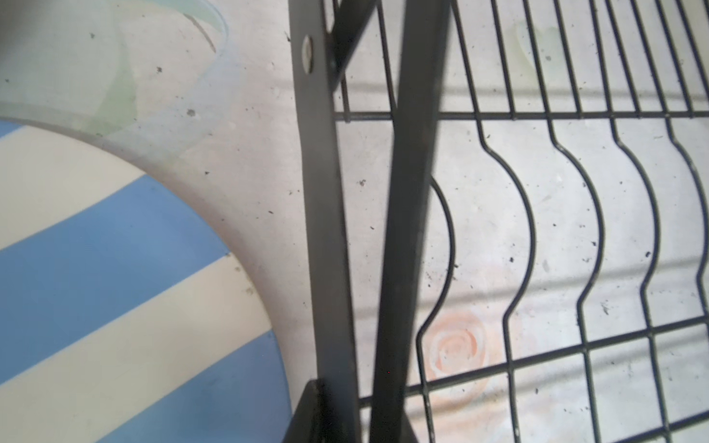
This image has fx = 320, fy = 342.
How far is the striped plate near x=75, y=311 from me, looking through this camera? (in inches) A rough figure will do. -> Around 4 inches.
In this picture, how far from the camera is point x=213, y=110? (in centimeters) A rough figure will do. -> It's about 13 centimeters away.
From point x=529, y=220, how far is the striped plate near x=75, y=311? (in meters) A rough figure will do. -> The distance is about 0.18 meters.
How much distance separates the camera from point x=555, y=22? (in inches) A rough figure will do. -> Somewhere near 6 inches.
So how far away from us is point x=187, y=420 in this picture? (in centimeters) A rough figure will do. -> The depth is 11 centimeters.
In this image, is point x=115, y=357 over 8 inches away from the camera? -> Nope
